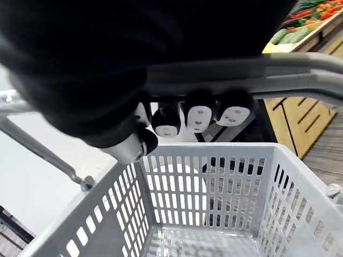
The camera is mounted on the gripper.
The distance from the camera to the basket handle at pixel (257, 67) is 65 millimetres.
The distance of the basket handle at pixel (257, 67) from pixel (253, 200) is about 280 millimetres.
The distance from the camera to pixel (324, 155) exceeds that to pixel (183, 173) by 760 millimetres.
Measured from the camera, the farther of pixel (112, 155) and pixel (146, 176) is pixel (146, 176).
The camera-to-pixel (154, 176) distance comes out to 313 millimetres.
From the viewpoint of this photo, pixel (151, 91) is 77 millimetres away.
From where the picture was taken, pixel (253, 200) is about 281 millimetres away.
